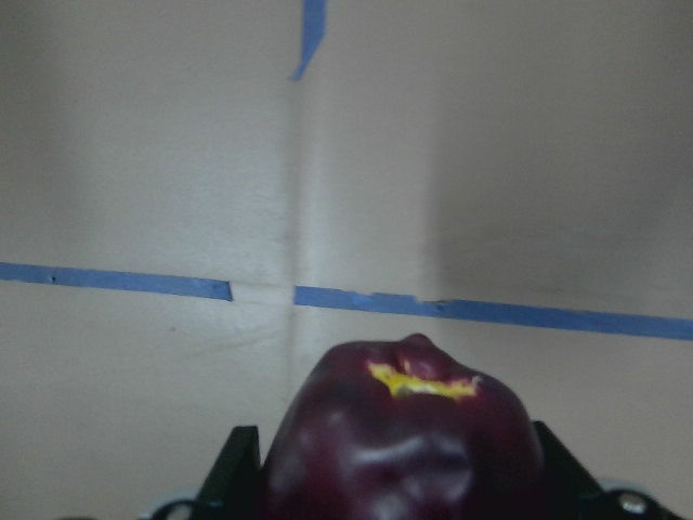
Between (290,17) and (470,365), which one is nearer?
(290,17)

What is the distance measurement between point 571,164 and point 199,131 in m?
0.17

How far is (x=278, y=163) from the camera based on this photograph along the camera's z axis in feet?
0.76

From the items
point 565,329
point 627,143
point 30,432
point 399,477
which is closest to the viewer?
point 399,477

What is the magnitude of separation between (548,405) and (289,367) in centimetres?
12.9

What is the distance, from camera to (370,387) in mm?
148

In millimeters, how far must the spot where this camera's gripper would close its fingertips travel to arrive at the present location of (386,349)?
29

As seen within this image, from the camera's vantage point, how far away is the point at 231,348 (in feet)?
0.86

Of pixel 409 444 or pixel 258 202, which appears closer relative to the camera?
pixel 409 444

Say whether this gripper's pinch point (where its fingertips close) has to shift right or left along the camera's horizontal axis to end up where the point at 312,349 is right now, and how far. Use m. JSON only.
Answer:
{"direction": "left", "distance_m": 0.030}

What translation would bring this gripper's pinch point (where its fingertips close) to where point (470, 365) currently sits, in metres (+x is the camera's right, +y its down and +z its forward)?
(0.047, -0.007, 0.083)

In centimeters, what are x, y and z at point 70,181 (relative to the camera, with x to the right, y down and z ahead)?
(-13.9, -3.9, 25.2)

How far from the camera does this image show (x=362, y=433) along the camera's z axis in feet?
0.45

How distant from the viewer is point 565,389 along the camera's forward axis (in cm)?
23.9

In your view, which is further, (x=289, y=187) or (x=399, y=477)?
(x=289, y=187)

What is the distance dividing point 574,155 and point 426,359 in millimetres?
117

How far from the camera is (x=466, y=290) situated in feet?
0.77

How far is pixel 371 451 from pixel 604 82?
0.558 feet

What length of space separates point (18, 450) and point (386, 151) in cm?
28.5

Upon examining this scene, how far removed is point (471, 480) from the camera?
13.1 centimetres

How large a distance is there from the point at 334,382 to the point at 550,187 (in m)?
0.13

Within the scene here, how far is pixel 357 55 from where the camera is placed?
0.704ft

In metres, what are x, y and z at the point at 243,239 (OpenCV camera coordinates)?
(-0.051, -0.010, 0.245)

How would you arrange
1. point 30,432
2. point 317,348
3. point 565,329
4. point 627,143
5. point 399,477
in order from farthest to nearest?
1. point 30,432
2. point 317,348
3. point 565,329
4. point 627,143
5. point 399,477

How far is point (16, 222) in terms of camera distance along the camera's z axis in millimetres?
263

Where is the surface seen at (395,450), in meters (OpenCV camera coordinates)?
(0.013, 0.051, 0.135)

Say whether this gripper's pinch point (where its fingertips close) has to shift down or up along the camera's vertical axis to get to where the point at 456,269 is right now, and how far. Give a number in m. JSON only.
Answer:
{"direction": "up", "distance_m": 0.053}
